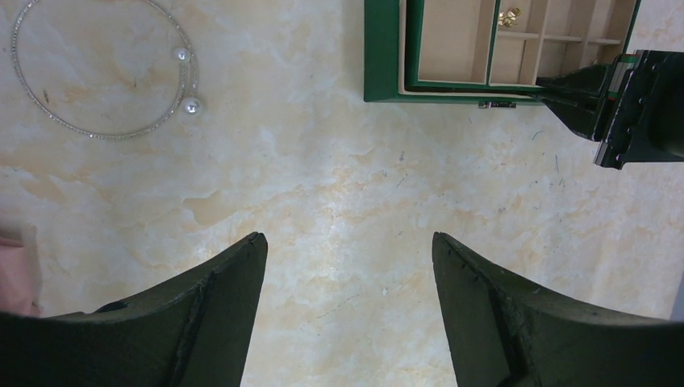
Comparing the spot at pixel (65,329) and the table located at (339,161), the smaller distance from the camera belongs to the spot at pixel (65,329).
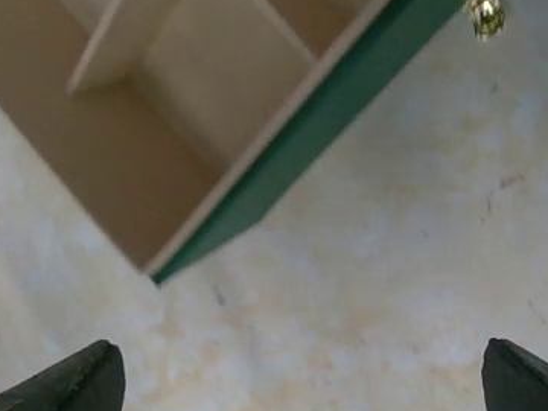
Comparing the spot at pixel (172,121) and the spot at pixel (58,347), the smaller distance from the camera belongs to the spot at pixel (172,121).
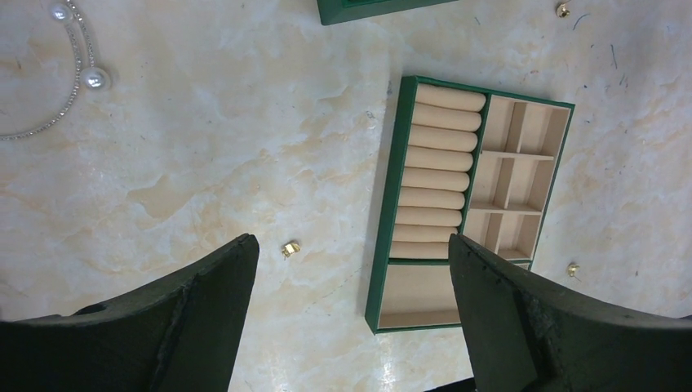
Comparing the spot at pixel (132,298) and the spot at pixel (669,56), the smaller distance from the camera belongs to the spot at pixel (132,298).
